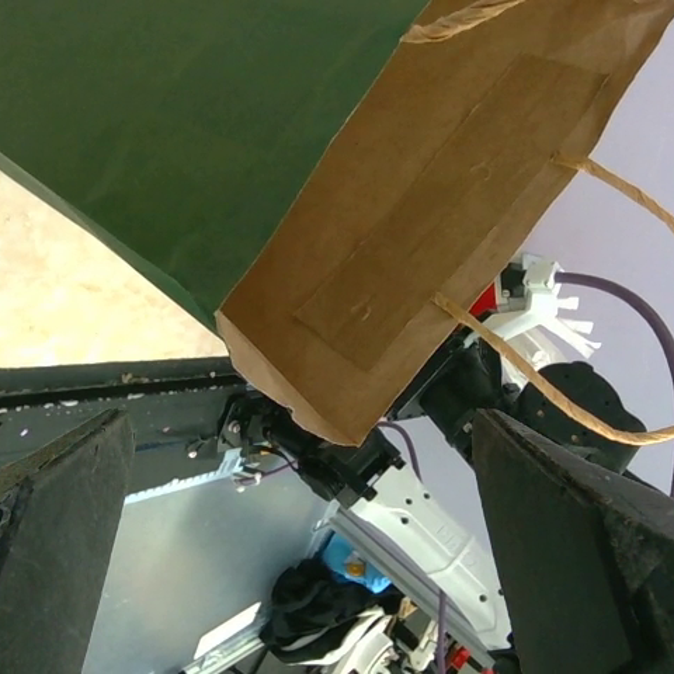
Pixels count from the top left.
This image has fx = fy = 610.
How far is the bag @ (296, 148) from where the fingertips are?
I'd put it at 6.5 cm.
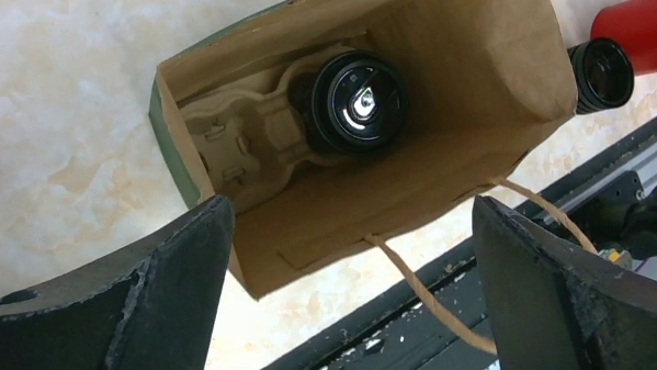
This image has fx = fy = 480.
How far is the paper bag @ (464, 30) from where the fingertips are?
I'd put it at 20.5 cm.
